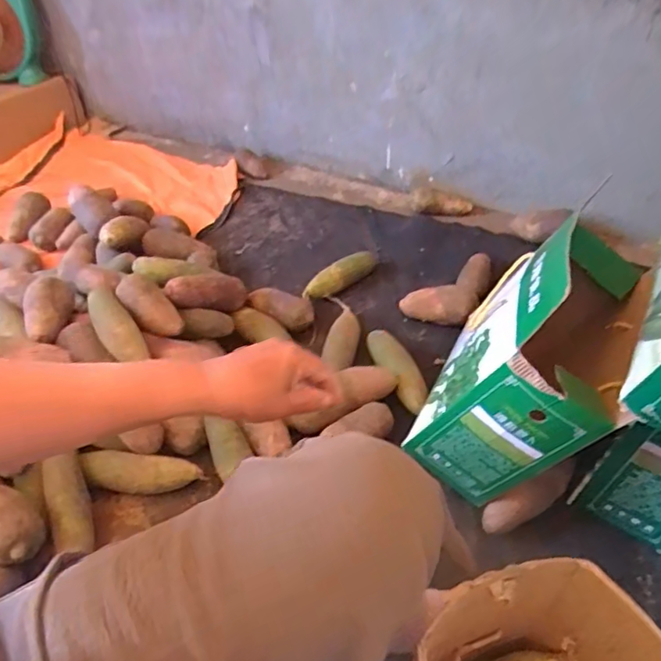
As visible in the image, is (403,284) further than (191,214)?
No

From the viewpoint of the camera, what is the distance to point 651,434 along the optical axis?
25.05 inches

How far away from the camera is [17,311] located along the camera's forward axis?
969 mm

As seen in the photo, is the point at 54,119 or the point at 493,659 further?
the point at 54,119

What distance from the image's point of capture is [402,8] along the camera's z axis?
1101mm

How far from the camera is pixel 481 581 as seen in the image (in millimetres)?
393

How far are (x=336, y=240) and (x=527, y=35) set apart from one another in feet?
1.843

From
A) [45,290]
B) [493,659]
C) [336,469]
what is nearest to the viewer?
[336,469]

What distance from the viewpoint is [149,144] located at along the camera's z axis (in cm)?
163.9

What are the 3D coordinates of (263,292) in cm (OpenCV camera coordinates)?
(-13.3, -7.5, 110.0)

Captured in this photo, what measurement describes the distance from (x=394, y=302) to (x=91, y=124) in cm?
116.4

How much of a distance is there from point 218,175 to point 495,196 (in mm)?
727

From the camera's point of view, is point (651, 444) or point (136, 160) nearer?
point (651, 444)

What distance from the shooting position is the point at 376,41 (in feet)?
3.831

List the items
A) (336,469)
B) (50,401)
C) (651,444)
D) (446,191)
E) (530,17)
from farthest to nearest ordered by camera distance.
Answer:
(446,191)
(530,17)
(651,444)
(50,401)
(336,469)

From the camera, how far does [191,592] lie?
31.2 cm

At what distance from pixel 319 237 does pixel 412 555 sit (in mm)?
1054

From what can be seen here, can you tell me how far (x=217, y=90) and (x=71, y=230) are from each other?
560 millimetres

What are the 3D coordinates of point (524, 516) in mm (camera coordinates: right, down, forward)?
(267, 255, 759)

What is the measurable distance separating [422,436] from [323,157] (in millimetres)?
956

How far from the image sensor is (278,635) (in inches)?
12.24

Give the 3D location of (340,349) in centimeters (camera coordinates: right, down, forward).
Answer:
(1.8, 3.6, 103.6)

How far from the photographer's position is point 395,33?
3.740 ft
